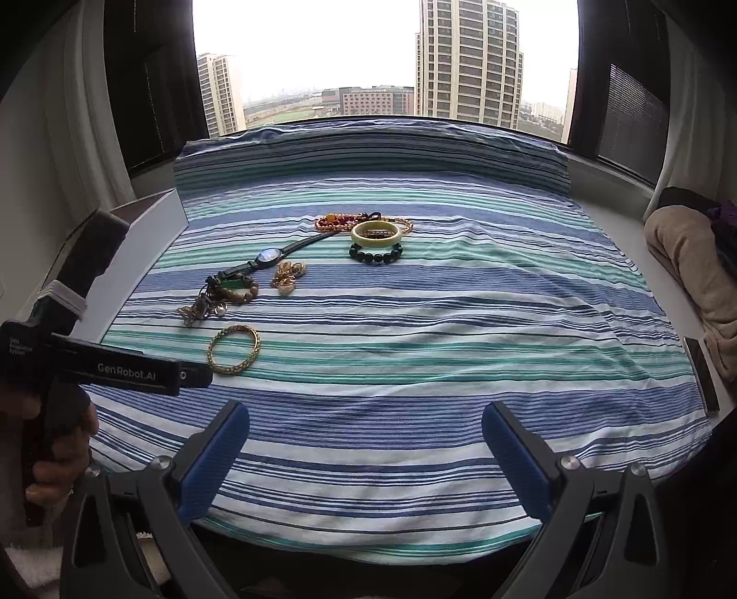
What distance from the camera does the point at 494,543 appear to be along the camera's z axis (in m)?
0.148

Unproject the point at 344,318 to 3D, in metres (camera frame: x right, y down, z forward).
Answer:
(-0.023, 0.000, 0.324)

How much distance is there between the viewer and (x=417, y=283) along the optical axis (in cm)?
35.8

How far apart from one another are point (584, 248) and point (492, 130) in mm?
462

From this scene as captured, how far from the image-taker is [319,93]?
67.0 cm

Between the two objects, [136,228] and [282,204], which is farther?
[282,204]

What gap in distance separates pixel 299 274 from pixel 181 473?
337mm

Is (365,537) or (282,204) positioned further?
(282,204)

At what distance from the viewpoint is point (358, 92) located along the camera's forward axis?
2.189 ft

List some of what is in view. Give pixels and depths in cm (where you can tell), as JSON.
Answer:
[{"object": "white open drawer box", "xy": [146, 240], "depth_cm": 40.6}, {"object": "beige cushion", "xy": [690, 258]}, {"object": "striped sheet", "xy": [460, 299], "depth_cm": 33.4}]

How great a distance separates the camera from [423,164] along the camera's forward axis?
65.4 cm

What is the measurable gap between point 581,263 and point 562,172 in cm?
43.1

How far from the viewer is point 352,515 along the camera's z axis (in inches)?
7.12

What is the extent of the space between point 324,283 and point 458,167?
542 millimetres

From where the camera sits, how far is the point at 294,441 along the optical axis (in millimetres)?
226

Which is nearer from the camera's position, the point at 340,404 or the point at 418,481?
the point at 418,481

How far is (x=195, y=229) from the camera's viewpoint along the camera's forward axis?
1.693 feet

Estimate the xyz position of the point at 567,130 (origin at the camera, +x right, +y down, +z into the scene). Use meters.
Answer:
(0.705, -0.653, 0.622)
